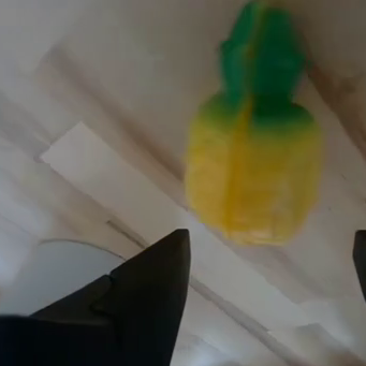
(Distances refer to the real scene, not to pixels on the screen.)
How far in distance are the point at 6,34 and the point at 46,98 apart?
0.028 metres

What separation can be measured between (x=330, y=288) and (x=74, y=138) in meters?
0.171

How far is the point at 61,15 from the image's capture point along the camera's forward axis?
0.135m

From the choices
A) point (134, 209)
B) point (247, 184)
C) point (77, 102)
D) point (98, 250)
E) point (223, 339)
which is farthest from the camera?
point (223, 339)

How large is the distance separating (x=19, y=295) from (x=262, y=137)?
0.188 meters

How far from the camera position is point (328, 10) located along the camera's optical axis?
104 mm

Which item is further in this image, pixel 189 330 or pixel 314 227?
pixel 189 330

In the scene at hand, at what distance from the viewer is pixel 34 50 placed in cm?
14.9

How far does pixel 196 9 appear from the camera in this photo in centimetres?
11.7

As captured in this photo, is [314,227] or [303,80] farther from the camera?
[314,227]

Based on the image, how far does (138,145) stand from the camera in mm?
168

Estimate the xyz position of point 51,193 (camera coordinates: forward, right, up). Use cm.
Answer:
(21.4, -7.4, -0.6)

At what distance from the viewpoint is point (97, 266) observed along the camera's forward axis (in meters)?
0.235

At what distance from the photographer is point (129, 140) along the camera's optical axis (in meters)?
0.168

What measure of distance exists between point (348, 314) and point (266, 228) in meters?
0.156

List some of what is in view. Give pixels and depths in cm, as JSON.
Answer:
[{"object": "yellow toy pineapple", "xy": [253, 175], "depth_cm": 10.7}]

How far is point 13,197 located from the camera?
0.228 meters

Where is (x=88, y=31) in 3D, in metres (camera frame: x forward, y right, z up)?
(0.136, -0.034, 0.056)
